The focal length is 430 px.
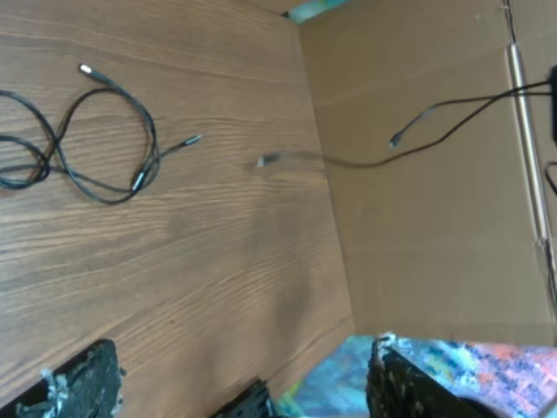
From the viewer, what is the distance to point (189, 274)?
677 millimetres

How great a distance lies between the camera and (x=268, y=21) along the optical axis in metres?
0.97

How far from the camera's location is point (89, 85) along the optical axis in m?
0.57

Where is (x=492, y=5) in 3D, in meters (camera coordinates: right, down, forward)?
(0.411, -0.392, 0.847)

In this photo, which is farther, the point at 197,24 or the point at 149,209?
the point at 197,24

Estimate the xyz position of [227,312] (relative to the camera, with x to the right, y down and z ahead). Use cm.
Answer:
(-9.0, 18.1, 73.6)

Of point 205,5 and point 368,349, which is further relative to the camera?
point 368,349

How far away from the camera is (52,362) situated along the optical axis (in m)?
0.48

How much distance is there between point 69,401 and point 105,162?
1.835 feet

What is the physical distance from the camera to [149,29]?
676 millimetres

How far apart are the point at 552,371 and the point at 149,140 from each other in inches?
36.07

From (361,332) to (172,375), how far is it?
62.1cm

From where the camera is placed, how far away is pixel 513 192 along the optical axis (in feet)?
2.88

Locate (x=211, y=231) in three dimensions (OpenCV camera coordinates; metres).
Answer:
(-0.117, 0.040, 0.732)

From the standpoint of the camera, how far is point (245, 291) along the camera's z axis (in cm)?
78.2

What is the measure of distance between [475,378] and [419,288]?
0.23m

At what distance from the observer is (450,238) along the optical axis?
95.6 cm

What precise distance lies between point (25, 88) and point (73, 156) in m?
0.10

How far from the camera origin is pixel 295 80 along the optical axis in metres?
1.03

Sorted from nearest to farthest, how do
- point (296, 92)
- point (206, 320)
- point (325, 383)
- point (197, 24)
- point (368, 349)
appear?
1. point (206, 320)
2. point (197, 24)
3. point (296, 92)
4. point (368, 349)
5. point (325, 383)

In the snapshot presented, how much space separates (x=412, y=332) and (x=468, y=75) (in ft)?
1.94

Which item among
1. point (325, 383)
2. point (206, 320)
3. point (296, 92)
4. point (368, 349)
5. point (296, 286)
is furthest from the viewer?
point (325, 383)
